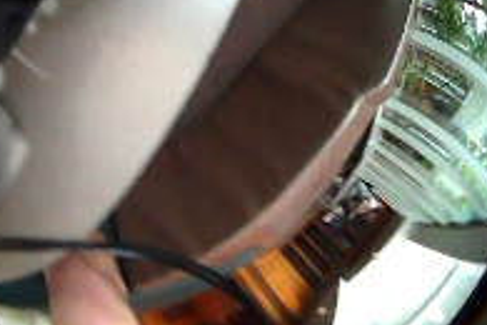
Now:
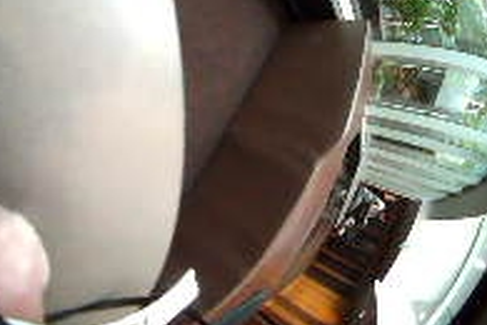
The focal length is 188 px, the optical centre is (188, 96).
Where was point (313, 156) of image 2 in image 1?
[354, 92]
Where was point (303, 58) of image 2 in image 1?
[348, 3]
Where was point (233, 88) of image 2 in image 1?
[271, 14]
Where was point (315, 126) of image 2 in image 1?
[357, 64]
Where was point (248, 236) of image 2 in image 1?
[265, 171]
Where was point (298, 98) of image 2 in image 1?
[340, 36]
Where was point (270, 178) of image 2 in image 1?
[301, 110]
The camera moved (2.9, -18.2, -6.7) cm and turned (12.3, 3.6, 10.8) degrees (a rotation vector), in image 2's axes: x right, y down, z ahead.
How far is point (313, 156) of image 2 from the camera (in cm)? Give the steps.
Same point in image 1: (354, 92)
Lens distortion: too large to triangulate
Depth by eye ≈ 49.6 cm
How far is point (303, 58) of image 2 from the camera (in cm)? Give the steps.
Same point in image 1: (348, 3)
Lens distortion: too large to triangulate
Depth by eye ≈ 72.3 cm
